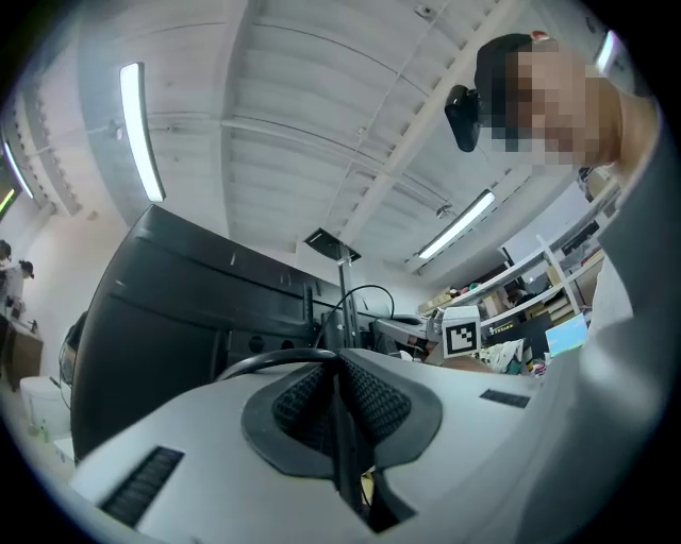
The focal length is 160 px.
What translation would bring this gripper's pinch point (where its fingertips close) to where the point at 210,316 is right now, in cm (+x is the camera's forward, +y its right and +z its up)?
(18.7, -29.7, -5.4)

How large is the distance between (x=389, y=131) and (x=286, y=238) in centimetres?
189.4

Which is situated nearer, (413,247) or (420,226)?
(420,226)

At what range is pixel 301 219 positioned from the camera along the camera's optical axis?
206.6cm

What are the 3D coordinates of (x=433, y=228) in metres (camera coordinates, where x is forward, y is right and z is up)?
(2.408, 1.563, 0.653)

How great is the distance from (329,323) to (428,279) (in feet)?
11.767

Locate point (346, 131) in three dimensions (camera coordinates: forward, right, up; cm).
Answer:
(119.6, 6.5, 124.2)

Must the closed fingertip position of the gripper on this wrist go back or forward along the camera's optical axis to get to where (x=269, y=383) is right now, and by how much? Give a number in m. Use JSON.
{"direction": "back", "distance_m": 0.047}

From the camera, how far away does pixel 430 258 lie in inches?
129.27

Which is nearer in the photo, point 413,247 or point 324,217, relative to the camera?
point 324,217

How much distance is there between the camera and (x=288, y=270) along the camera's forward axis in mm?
566

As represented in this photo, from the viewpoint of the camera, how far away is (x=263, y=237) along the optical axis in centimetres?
225.2

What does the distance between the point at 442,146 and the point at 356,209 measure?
1.223 m

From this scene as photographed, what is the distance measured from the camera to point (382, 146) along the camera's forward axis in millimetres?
1321

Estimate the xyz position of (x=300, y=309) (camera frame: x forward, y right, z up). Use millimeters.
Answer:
(488, -121, -130)

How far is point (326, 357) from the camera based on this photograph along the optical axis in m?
0.094

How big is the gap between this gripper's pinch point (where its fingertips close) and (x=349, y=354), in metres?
0.015

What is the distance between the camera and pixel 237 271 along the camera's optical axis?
15.93 inches

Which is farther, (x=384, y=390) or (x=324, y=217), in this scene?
(x=324, y=217)

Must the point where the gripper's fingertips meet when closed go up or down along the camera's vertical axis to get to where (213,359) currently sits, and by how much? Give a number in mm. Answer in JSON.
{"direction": "down", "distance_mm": 140}

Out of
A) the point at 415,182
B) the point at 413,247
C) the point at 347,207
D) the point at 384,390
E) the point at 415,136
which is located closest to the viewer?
the point at 384,390

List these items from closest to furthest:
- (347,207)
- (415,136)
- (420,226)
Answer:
(415,136)
(347,207)
(420,226)

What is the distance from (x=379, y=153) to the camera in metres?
1.390

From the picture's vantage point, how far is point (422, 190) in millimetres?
1709

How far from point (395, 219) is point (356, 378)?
2.381 meters

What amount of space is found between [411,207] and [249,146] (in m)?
2.025

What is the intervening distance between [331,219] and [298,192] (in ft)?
1.912
